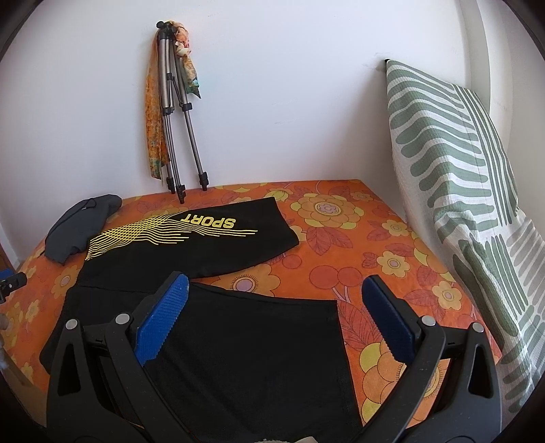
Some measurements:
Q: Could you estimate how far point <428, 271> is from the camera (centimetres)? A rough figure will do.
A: 30 cm
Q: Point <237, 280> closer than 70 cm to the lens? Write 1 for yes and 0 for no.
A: 1
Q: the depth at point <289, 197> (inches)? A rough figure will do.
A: 22 in
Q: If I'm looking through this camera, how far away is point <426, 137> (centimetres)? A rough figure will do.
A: 38 cm
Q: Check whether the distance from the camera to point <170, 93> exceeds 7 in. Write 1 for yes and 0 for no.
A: 1
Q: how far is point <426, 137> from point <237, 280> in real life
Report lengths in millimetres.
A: 519 mm
